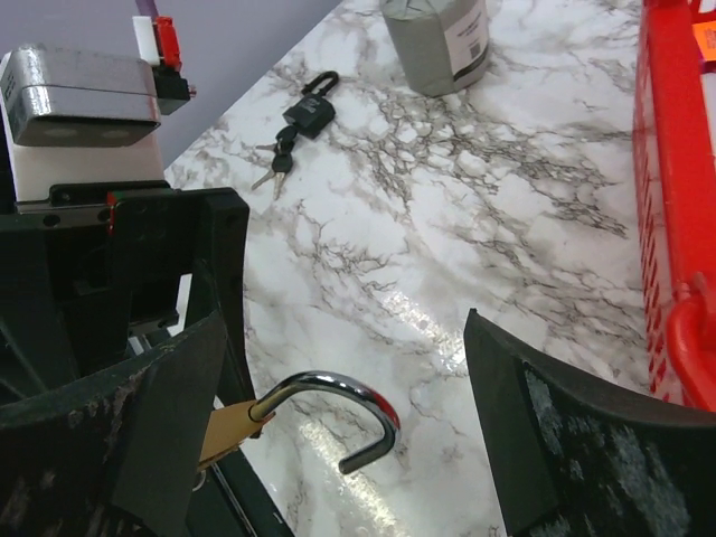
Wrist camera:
to reach the key near 282,162 do the jaws go right?

no

how far from the grey tape roll are the gripper tips right now
Reply in plain English.

From the fingertips, the distance to the grey tape roll comes to 15.8 in.

What forward advance puts the fingertips level with the key near 282,162? Reply in plain English.

In the gripper's forward direction, the gap from the tips to the key near 282,162 measures 14.9 in.

